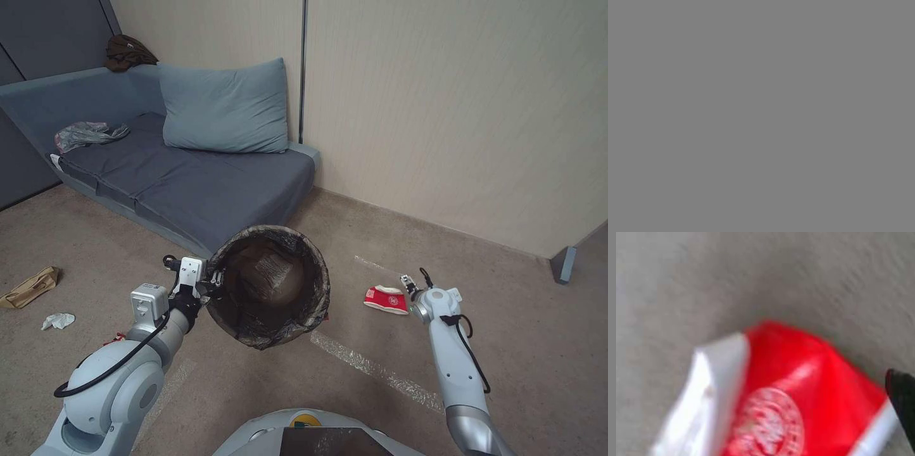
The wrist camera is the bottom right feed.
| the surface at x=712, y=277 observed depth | 21.0 cm |
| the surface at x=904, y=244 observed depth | 16.9 cm |
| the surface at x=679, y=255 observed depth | 22.2 cm |
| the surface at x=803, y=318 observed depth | 18.6 cm |
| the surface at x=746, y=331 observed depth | 19.3 cm |
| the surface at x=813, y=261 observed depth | 18.4 cm |
